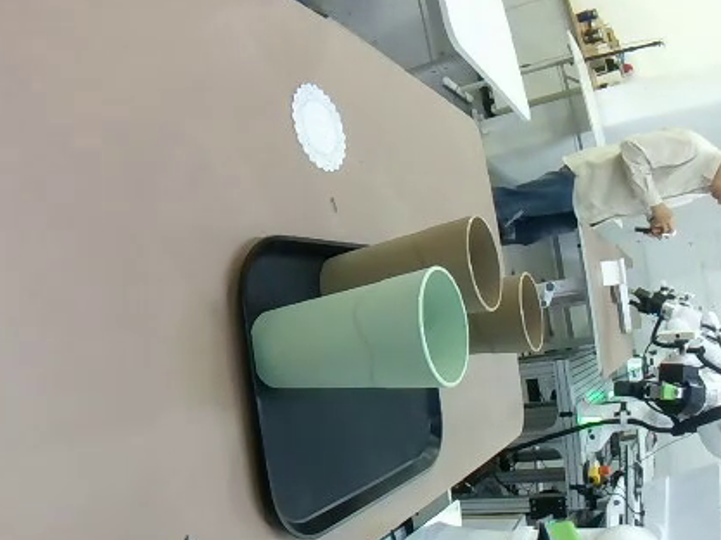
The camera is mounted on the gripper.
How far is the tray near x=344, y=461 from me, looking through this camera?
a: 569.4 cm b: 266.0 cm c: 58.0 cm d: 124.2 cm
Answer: c: 58.0 cm
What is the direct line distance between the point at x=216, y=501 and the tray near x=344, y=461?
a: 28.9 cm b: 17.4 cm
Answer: b: 17.4 cm
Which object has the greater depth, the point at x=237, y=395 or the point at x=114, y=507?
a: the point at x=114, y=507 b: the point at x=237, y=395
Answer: b: the point at x=237, y=395
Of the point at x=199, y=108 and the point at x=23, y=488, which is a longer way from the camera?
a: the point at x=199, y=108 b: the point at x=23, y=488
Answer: a: the point at x=199, y=108
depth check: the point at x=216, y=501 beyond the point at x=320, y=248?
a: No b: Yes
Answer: a: No
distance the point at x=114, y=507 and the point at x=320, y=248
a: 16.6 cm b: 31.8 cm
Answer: b: 31.8 cm
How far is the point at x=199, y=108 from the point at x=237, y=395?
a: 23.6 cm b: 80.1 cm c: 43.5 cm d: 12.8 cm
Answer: a: 23.6 cm
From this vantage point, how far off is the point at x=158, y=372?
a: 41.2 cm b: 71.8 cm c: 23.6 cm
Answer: a: 41.2 cm
